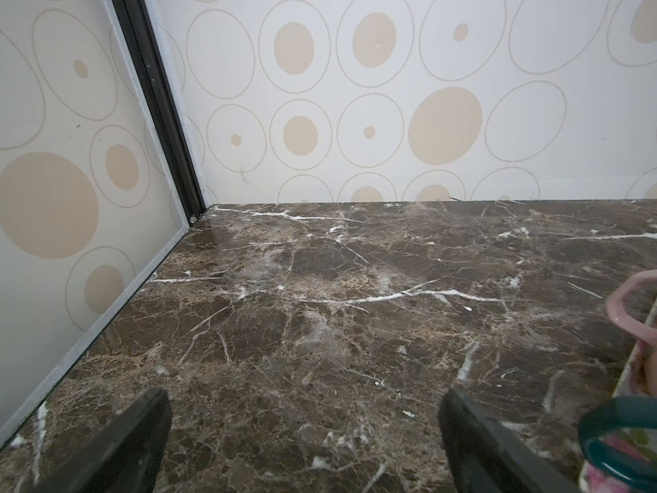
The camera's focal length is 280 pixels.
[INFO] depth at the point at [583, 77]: 402mm.
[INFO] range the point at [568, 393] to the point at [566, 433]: 30mm.
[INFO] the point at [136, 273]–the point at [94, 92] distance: 229mm.
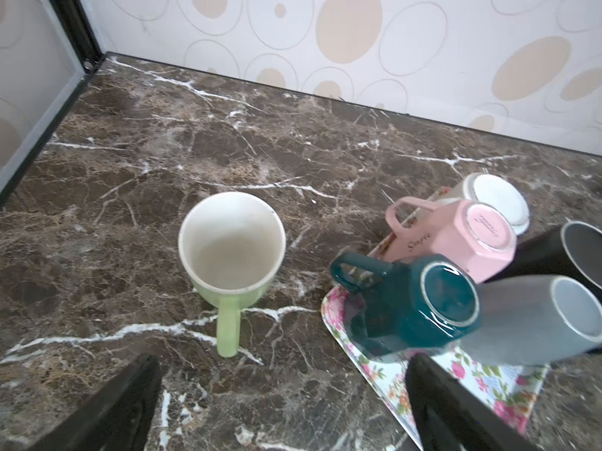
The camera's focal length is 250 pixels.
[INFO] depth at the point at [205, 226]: 215mm.
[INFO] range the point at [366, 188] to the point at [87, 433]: 380mm.
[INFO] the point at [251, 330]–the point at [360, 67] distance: 453mm.
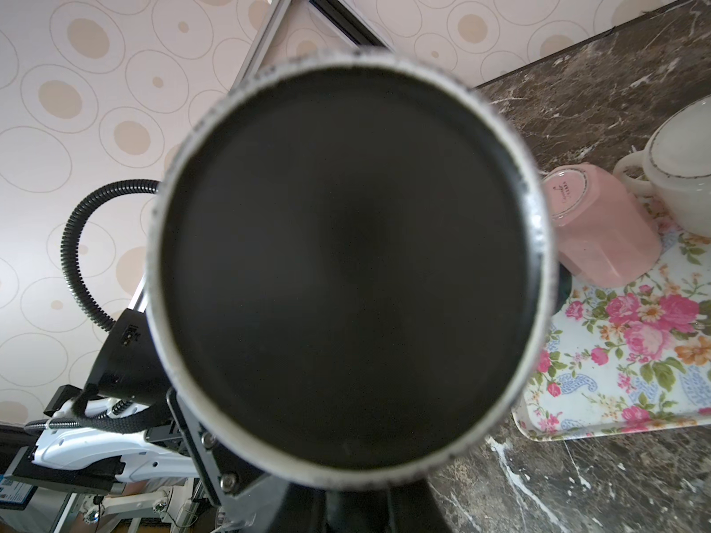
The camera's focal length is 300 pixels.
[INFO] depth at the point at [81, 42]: 531mm.
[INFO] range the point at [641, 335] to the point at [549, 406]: 106mm.
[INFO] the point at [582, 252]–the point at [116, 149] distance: 761mm.
